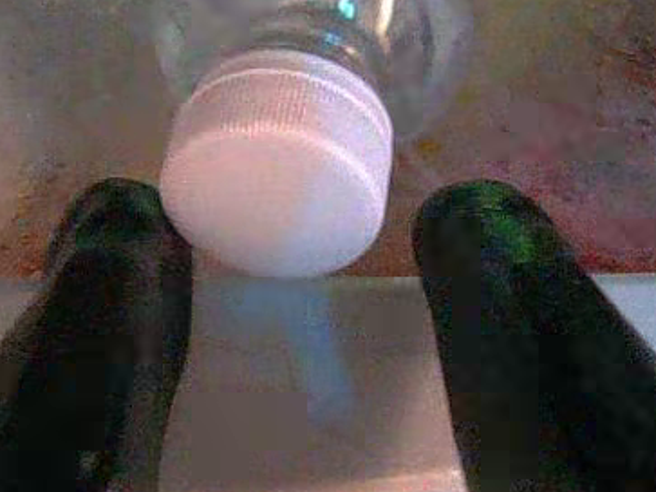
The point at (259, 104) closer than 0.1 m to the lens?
yes
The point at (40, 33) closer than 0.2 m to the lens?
yes
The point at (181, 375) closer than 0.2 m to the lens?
yes
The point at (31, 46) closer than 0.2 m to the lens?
yes
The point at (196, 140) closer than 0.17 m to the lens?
yes
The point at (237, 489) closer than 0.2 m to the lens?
yes
